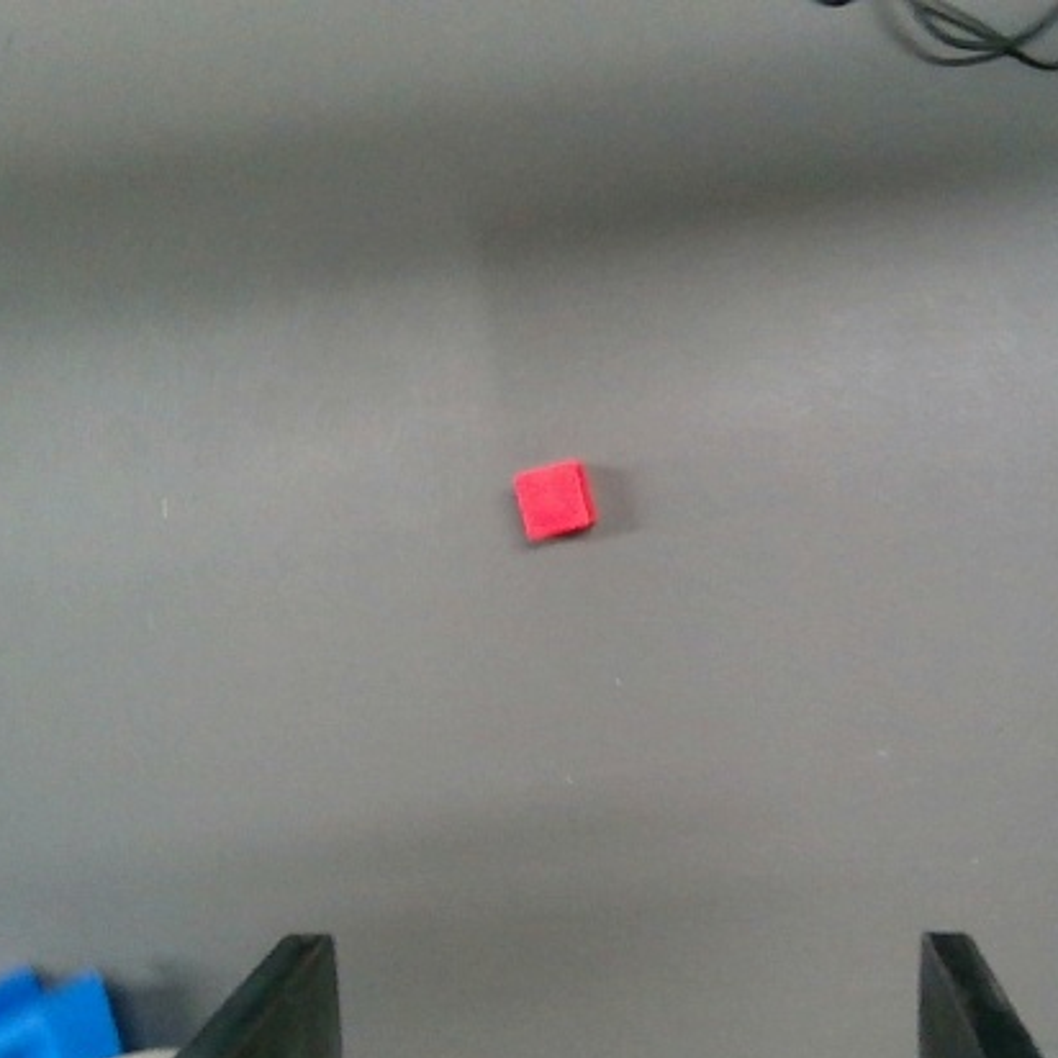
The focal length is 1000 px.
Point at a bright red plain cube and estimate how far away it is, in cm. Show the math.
Position in the image: (555, 502)
Opposite edges: (545, 464), (564, 534)
Span in pixels = √((564 - 545)² + (534 - 464)²) = 73 px
True span ≈ 4.1 cm
Depth = focal length × true span / span in pixels = 1000 × 4.1 / 73 = 56.2 cm
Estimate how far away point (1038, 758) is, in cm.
58.9
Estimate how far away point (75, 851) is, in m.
0.63
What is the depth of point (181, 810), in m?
0.62
